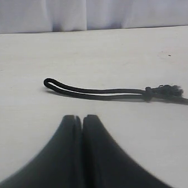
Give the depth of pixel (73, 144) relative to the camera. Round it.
It's 9 centimetres away.
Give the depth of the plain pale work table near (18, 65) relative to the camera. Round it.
It's 54 centimetres away.
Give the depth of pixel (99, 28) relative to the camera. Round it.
It's 69 centimetres away.
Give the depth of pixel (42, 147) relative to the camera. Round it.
It's 36 centimetres away.
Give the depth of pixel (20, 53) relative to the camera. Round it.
It's 57 centimetres away.
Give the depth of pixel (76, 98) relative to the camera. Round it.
It's 45 centimetres away.
